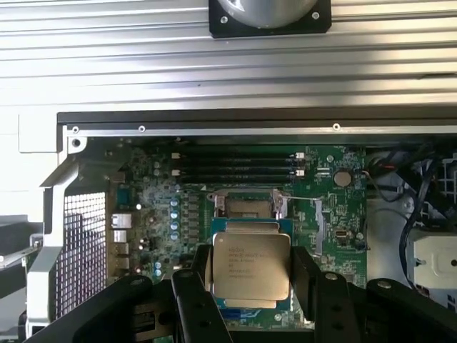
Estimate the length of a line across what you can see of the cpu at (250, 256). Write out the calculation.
True size ~ 4.3 cm
Edge pixels: (249, 308), (252, 219)
Size in pixels = sqrt((252 - 249)**2 + (308 - 219)**2) = 89 px
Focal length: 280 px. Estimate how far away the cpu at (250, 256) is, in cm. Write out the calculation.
Depth = focal length * true size / size in pixels = 280 * 4.3 / 89 = 13.5 cm
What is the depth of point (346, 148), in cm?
34.5
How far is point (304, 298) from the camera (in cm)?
11.1
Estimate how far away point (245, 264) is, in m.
0.136
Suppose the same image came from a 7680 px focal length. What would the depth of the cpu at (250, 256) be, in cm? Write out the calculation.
Depth = focal length * true size / size in pixels = 7680 * 4.3 / 89 = 371.1 cm
